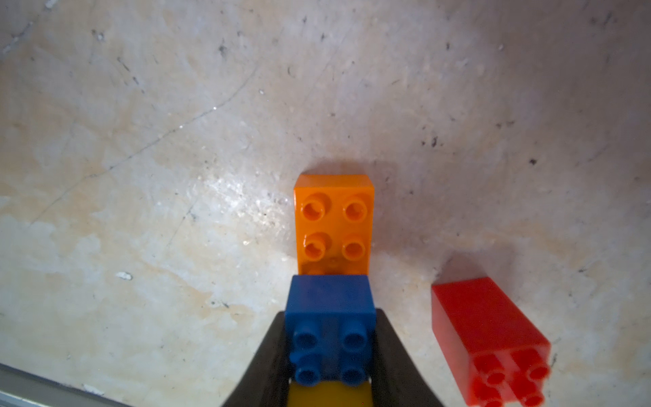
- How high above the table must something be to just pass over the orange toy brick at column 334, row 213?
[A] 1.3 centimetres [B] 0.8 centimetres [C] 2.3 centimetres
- C
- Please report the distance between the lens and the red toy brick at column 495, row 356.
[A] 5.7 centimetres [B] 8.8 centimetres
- B
